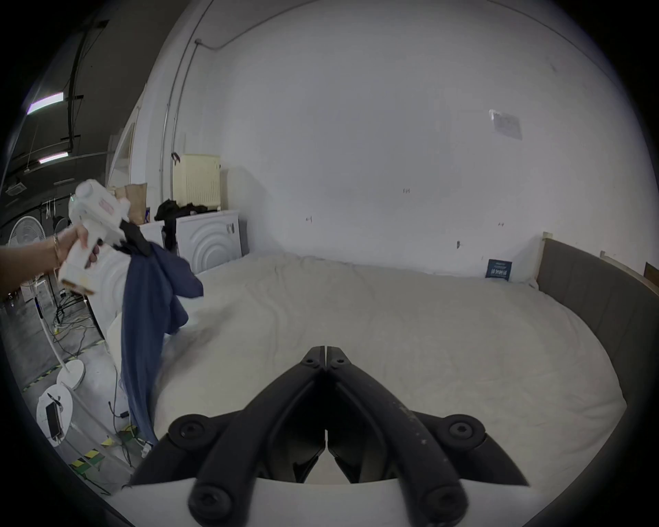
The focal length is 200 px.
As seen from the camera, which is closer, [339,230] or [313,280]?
[313,280]

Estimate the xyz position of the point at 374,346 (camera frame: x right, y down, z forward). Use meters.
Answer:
(0.116, 0.214, 0.470)

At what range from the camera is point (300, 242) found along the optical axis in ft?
4.55

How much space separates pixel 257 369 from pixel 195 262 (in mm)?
1051

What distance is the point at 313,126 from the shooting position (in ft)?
3.63

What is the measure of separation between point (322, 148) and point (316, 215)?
0.46 metres

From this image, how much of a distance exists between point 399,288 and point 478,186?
2.505ft

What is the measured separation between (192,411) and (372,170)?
4.222 ft

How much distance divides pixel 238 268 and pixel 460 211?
130.9cm

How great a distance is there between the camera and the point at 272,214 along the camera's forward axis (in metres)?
1.43

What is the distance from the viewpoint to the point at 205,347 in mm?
427

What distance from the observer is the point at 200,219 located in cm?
109.4

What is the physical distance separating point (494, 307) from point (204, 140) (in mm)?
2688

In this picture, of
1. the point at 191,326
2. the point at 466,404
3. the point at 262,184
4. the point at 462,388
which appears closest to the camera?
the point at 466,404

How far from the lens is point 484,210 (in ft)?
2.80

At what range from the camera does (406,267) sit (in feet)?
3.71

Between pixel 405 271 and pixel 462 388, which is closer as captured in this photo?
pixel 462 388

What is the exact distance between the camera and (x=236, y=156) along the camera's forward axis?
1.42 metres

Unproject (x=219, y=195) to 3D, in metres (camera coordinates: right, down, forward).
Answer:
(-0.948, -0.594, 1.438)

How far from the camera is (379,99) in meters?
0.89

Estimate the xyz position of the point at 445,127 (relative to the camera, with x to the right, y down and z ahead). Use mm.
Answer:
(665, -785, 804)

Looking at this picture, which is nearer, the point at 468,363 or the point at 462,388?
the point at 462,388

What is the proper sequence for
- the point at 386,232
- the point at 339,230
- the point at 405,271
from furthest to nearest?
the point at 339,230
the point at 386,232
the point at 405,271
